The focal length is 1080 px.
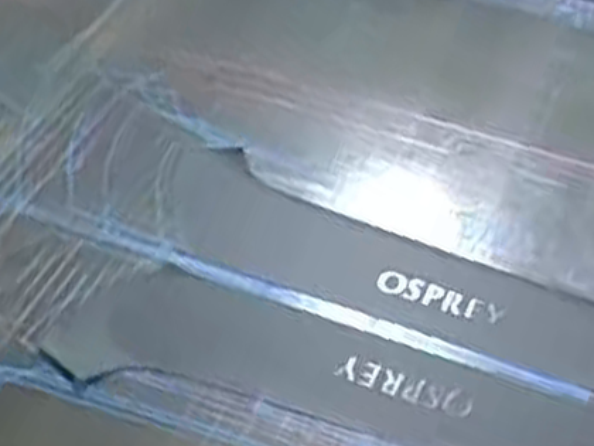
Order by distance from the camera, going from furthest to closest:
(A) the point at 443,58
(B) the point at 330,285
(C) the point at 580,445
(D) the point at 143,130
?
(A) the point at 443,58 > (D) the point at 143,130 > (B) the point at 330,285 > (C) the point at 580,445

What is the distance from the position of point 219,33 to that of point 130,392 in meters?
0.367

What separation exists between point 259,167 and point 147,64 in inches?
6.26

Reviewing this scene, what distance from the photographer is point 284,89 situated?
2.966ft

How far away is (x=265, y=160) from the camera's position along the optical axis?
33.07 inches

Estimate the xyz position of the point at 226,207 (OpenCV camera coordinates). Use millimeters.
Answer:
(-51, -11, 808)

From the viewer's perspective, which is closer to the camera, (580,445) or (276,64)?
(580,445)

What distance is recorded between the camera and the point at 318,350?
718mm

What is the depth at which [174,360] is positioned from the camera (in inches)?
28.40

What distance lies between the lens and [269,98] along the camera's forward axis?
89.2 cm

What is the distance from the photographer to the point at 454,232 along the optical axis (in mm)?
798

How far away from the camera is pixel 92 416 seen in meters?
0.691

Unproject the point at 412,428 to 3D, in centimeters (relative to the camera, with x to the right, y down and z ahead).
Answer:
(7.3, 13.0, 68.1)

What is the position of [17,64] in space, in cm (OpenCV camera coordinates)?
(-22.8, -12.9, 91.5)

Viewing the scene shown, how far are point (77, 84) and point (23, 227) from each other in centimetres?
15.2

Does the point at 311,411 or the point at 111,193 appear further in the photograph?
the point at 111,193

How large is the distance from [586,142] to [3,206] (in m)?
0.501

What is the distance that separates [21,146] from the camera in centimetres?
85.4

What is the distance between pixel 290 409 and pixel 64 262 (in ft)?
0.679

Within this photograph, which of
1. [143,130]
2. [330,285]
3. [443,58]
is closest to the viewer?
[330,285]

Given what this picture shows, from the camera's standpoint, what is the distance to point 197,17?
37.64 inches

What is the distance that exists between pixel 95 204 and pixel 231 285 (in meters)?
0.128

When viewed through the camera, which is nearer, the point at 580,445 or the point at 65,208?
the point at 580,445
